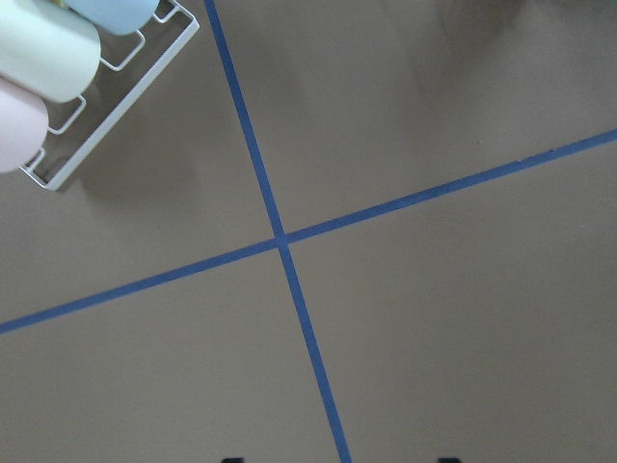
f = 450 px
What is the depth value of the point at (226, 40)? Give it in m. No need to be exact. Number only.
0.44

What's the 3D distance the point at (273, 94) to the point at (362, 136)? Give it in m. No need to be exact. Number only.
0.09

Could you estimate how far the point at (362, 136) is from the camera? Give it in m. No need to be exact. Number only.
0.43

